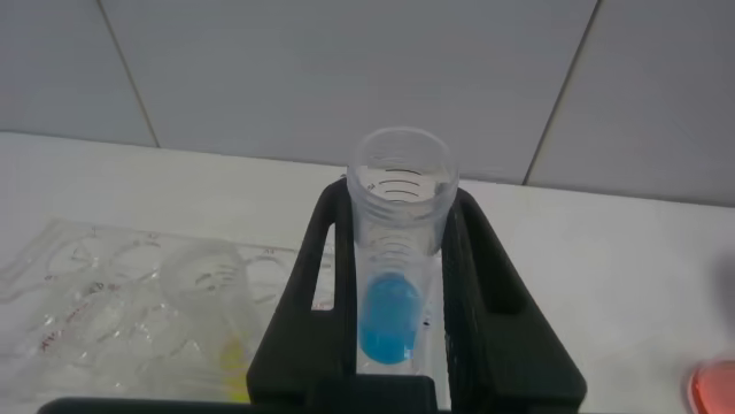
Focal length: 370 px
The distance from the camera to the surface at (485, 158) is 37.0 centimetres.
The surface at (326, 176) is at a depth of 38.6 centimetres.
Between the surface at (356, 22) and the surface at (139, 76), the nearer to the camera turns out to be the surface at (356, 22).
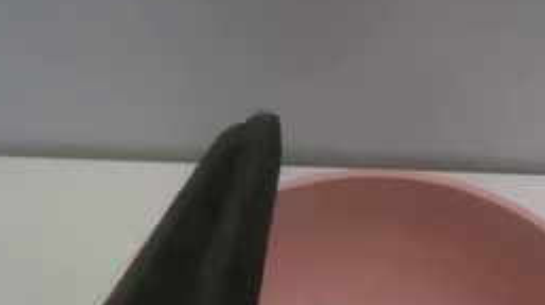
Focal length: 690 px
The distance from the camera to the surface at (374, 303) is 23.0 centimetres.
The surface at (446, 117) is at a depth of 27.5 centimetres.
Between the surface at (336, 45) and the surface at (291, 149), the nearer to the camera turns out to be the surface at (336, 45).
